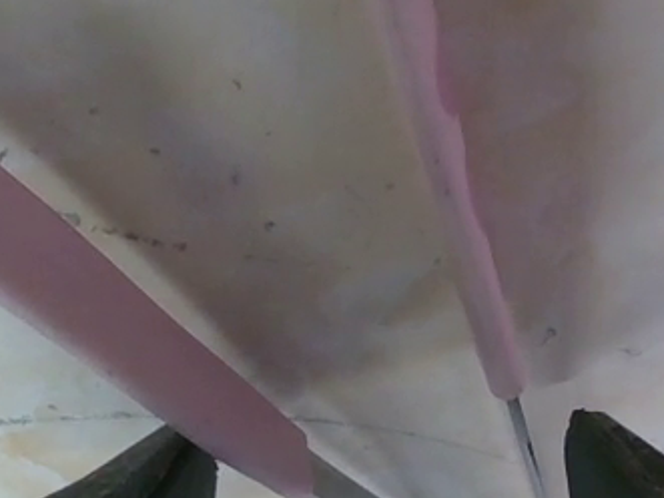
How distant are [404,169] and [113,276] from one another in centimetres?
4.3

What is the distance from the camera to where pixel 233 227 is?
0.421 feet

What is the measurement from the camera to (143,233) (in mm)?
127

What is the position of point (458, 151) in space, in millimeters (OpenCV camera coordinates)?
(18, -14, 125)

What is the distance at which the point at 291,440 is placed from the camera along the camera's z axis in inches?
5.69

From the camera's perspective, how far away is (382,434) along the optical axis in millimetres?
158

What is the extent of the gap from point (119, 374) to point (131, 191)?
0.026m

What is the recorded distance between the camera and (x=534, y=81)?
0.394ft

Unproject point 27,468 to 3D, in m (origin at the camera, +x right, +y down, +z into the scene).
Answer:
(-0.052, 0.038, 0.151)

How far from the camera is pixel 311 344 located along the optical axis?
5.64 inches

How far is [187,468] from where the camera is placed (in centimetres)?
13.1

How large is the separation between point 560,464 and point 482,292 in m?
0.051

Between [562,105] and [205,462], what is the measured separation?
0.078 metres

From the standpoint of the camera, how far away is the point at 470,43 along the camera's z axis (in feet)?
0.380

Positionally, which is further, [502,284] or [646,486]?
[502,284]

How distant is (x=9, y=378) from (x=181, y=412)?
30 millimetres

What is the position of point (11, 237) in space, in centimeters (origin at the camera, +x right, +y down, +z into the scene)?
(-3.9, -0.1, 11.2)

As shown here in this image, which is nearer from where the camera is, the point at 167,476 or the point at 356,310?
the point at 167,476

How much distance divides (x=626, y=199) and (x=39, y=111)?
0.086 metres

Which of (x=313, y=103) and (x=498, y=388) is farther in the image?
(x=498, y=388)

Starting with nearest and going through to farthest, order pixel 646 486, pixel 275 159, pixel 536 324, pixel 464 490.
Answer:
pixel 646 486, pixel 275 159, pixel 536 324, pixel 464 490

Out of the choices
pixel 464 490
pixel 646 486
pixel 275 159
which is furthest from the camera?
pixel 464 490

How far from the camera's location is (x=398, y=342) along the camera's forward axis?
14.5cm
